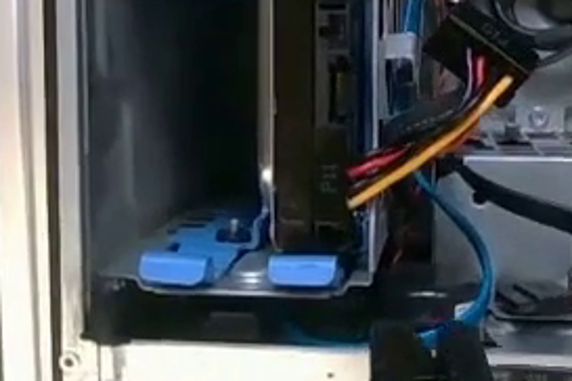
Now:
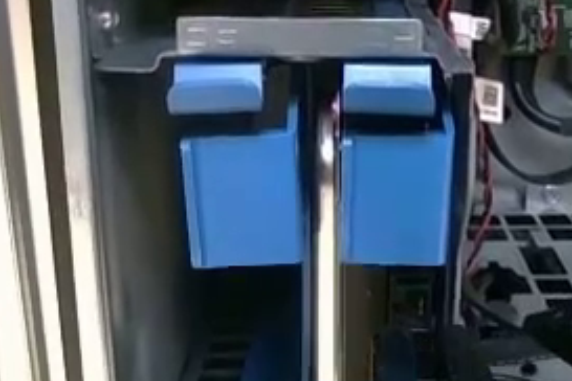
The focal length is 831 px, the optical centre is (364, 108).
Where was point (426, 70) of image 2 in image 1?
out of view
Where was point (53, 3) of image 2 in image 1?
out of view
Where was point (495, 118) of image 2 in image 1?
out of view
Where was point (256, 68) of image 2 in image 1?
out of view
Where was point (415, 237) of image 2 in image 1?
out of view
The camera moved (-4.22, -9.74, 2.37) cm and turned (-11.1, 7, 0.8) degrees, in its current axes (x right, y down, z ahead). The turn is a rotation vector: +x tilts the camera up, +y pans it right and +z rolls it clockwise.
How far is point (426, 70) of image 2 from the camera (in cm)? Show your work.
Same point in image 1: out of view, so can't triangulate
Depth ≈ 15.3 cm
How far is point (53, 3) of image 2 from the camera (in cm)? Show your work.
Same point in image 1: out of view, so can't triangulate
Depth ≈ 13.6 cm
